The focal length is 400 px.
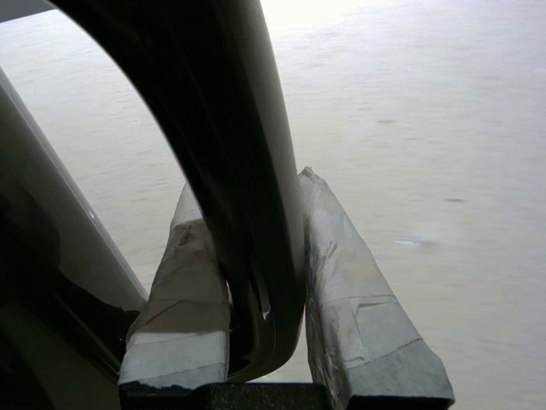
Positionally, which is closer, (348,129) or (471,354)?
(471,354)

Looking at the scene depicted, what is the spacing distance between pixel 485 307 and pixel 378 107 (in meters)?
0.175

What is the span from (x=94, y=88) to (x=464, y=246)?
349 mm

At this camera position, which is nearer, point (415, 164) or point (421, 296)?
point (421, 296)

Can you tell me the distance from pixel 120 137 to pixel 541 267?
0.332m

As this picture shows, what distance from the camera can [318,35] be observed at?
40.7 cm

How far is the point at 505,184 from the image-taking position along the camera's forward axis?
0.314 meters

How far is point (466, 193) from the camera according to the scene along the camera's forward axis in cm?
31.1

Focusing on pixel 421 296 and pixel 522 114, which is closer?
pixel 421 296

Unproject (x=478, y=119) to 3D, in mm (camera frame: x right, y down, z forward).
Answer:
(164, -69, 347)

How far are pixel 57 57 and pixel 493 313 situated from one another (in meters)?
0.456

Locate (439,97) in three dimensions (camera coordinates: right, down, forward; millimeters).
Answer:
(139, -90, 360)

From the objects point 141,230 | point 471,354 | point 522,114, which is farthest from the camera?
point 522,114

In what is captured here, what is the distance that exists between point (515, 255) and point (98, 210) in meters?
0.300

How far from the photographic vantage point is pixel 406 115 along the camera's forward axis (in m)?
0.350

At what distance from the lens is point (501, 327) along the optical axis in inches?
10.28

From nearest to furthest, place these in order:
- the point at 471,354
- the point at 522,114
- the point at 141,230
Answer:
the point at 471,354
the point at 141,230
the point at 522,114

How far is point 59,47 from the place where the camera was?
1.375 feet

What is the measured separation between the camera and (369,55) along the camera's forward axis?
15.32 inches

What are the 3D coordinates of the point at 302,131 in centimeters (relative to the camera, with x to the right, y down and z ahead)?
(2.3, -6.1, 34.3)

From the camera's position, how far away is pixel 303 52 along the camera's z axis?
39.3 cm

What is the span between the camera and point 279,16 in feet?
1.394
